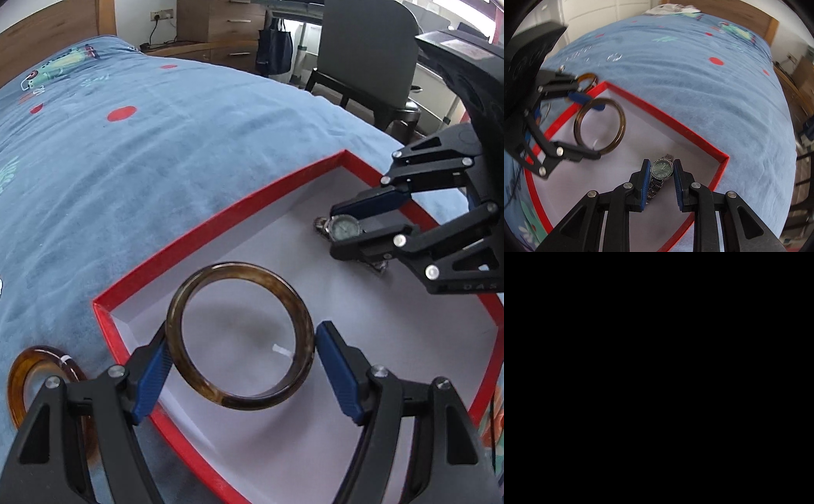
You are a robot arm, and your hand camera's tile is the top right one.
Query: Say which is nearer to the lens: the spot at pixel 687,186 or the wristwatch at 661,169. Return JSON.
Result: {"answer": "spot at pixel 687,186"}
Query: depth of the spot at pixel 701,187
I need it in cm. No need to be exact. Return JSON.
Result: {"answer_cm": 8}
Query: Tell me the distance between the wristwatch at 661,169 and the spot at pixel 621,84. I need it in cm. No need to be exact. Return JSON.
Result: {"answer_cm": 16}
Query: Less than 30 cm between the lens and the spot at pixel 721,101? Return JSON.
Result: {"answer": true}
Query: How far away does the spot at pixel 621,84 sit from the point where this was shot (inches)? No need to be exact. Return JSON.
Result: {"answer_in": 8}
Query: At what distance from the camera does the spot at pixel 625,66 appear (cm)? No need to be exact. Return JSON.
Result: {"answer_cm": 22}
